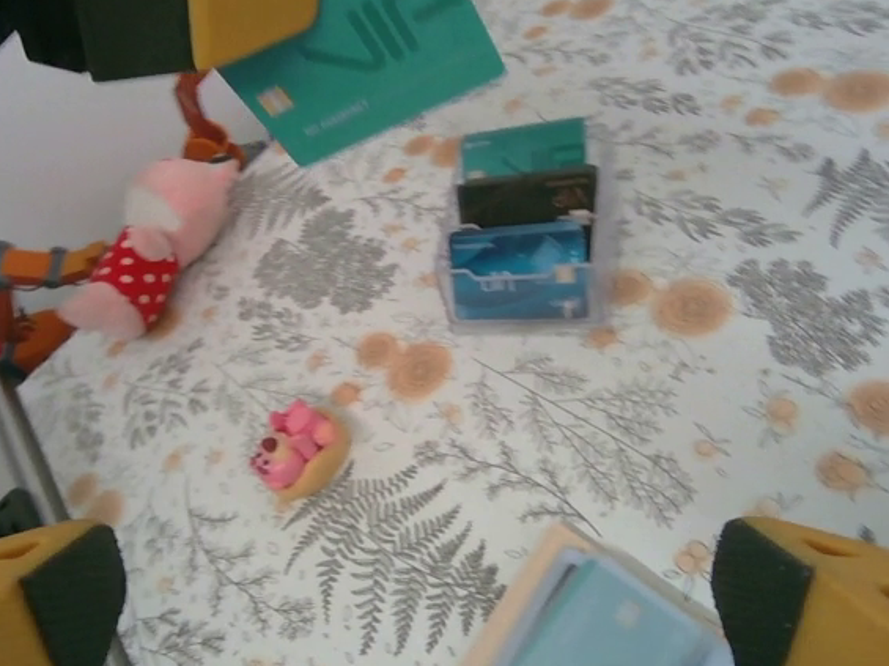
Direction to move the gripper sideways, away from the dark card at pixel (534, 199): left.
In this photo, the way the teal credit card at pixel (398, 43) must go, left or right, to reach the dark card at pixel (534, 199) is right.
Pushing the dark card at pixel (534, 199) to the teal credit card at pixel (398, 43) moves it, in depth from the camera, closer
